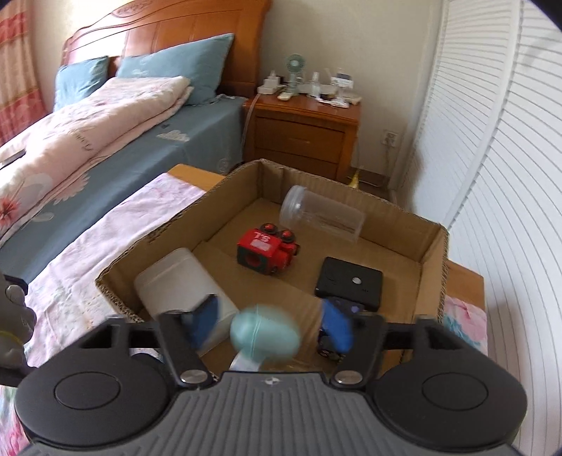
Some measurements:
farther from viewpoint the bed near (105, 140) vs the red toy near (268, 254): The bed
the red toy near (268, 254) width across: 6 cm
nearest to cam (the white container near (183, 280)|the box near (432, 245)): The white container
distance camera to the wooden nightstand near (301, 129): 99 cm
